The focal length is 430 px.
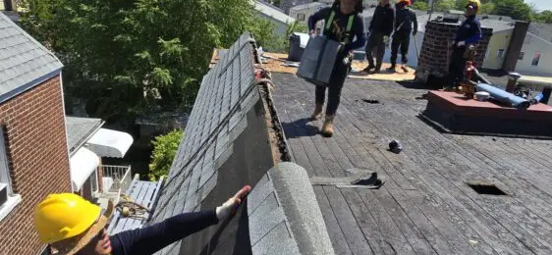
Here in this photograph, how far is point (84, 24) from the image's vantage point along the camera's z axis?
20.1 m

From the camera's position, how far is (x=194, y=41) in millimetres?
21026

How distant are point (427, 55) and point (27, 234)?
993 cm

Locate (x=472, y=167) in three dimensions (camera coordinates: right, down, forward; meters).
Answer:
(2.47, 0.51, 5.34)

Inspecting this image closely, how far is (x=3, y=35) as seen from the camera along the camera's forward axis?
30.4 ft

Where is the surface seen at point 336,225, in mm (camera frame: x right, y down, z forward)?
(512, 833, 3563)

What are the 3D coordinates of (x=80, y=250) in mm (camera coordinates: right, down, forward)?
(-1067, 673, 2269)

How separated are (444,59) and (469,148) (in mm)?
4703

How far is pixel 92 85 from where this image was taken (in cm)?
2290

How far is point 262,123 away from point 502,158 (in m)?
3.89

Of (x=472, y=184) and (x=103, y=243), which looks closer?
(x=103, y=243)

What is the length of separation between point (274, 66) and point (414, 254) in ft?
27.3

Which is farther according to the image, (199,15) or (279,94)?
(199,15)

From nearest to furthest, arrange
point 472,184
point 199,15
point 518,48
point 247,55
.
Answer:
point 472,184 → point 247,55 → point 199,15 → point 518,48

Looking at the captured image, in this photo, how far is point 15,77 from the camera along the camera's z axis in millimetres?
8471

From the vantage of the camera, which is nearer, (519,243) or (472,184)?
(519,243)

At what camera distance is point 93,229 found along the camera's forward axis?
90.9 inches

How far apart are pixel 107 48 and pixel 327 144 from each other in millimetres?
18296

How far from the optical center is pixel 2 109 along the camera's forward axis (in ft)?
25.9

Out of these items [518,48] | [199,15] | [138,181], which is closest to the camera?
[138,181]

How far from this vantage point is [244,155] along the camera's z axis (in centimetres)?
329

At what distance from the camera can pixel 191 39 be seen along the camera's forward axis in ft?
69.7

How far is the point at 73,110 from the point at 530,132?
2438 centimetres
